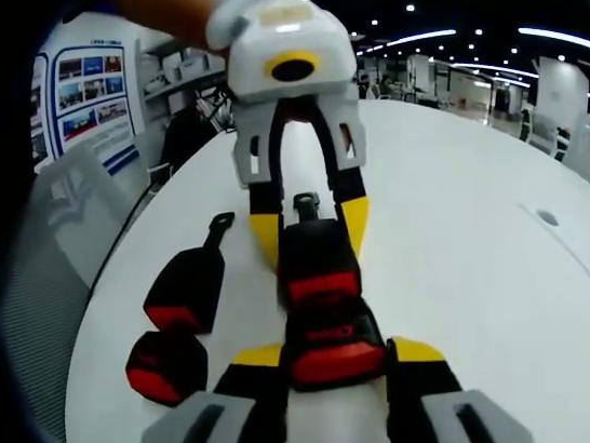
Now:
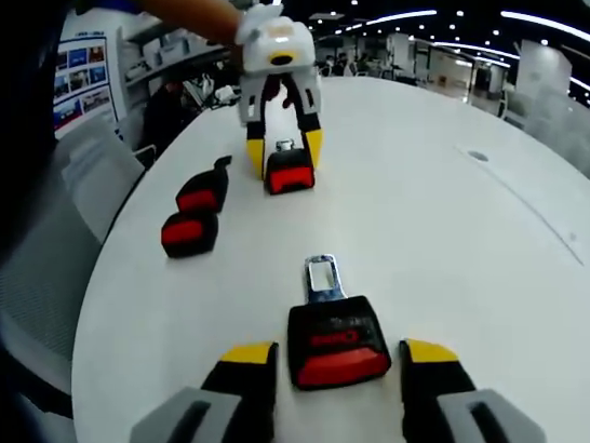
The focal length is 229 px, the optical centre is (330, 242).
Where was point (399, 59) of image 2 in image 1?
[420, 82]
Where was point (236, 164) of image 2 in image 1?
[239, 226]
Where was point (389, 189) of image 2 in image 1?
[465, 301]
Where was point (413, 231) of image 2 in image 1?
[497, 384]
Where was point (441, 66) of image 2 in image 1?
[461, 88]
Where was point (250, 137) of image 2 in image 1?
[255, 209]
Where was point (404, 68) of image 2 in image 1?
[426, 91]
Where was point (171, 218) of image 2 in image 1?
[137, 351]
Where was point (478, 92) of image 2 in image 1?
[498, 113]
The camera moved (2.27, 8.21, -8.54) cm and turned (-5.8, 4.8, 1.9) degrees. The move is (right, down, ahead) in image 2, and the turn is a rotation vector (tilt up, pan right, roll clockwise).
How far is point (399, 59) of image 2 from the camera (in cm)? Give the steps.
Same point in image 1: (420, 82)
Lens distortion: too large to triangulate
Estimated depth ≈ 435.6 cm
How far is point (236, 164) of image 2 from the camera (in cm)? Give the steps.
Same point in image 1: (239, 226)
Lens distortion: too large to triangulate
Estimated depth ≈ 30.1 cm
